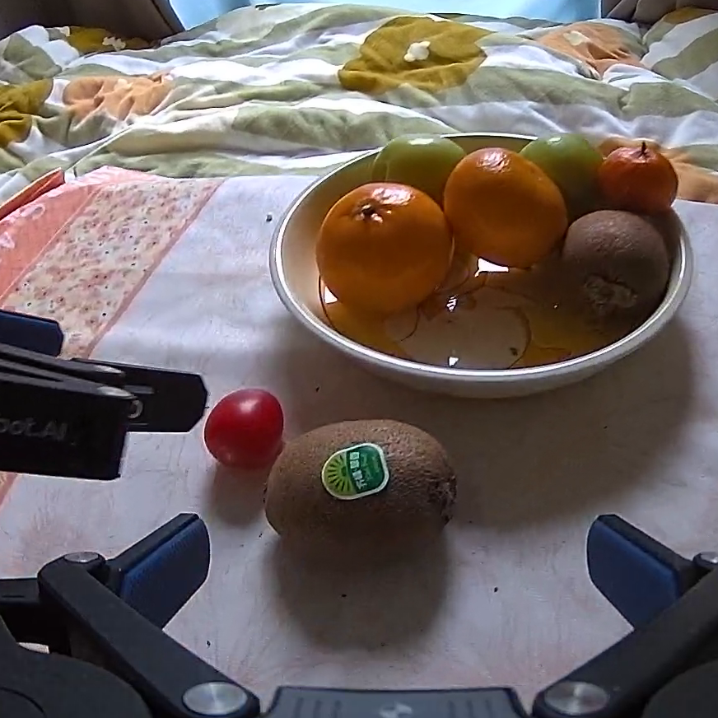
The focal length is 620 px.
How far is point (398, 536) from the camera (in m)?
0.191
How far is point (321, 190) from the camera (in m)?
0.320
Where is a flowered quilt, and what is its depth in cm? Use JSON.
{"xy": [384, 75], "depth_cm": 91.4}
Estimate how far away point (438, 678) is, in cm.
17.9
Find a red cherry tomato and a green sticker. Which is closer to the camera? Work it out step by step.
Red cherry tomato: at (244, 427), depth ≈ 23.1 cm
Green sticker: at (360, 478), depth ≈ 19.1 cm
Comparison: 19.1 < 23.1
Answer: green sticker
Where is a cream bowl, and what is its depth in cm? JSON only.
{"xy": [495, 336], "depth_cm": 27.2}
